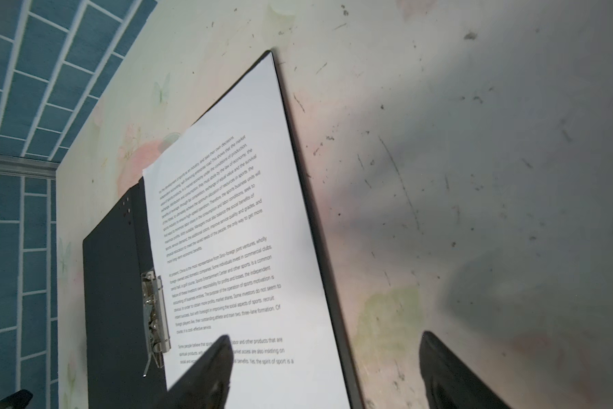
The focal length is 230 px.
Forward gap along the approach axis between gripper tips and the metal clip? About 10.5 cm.
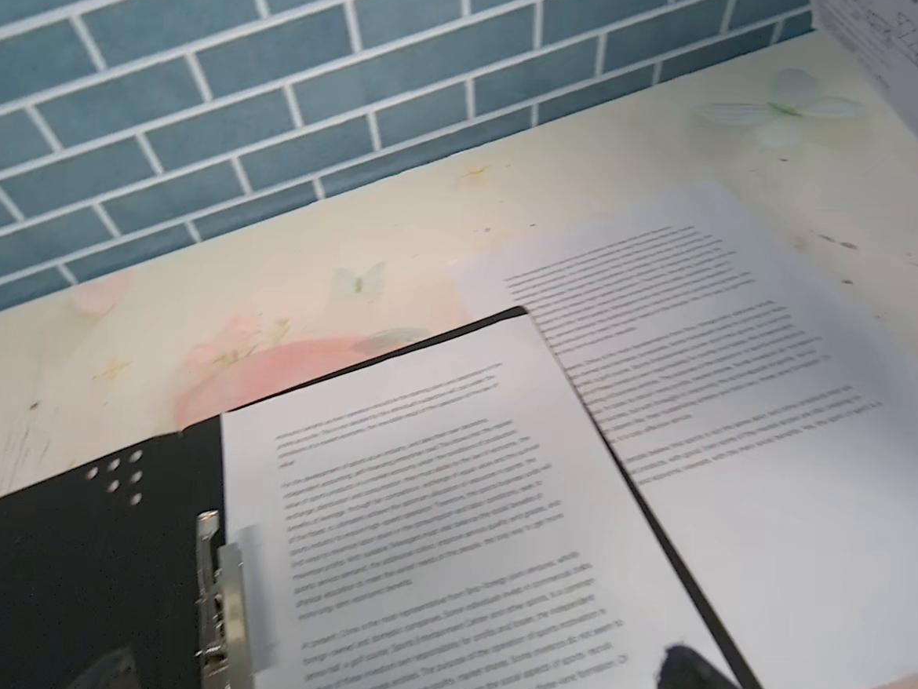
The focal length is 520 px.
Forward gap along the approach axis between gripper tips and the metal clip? About 9.8 cm.
